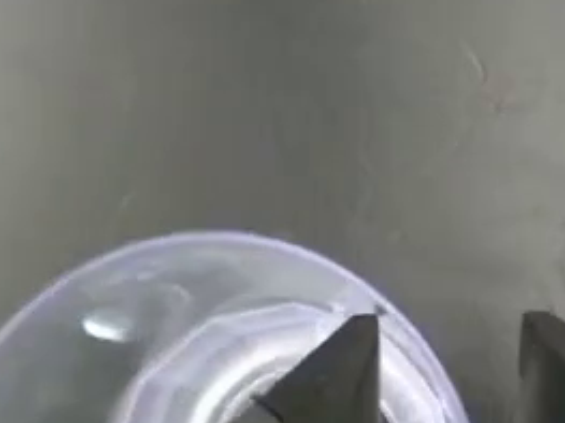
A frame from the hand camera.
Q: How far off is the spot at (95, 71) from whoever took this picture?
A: 20.2 cm
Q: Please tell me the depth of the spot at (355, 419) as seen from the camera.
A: 7.8 cm
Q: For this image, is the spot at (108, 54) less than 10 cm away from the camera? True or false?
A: false
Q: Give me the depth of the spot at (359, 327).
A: 9.8 cm
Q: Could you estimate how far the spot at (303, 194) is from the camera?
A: 17.8 cm
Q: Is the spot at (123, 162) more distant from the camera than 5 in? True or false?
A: true
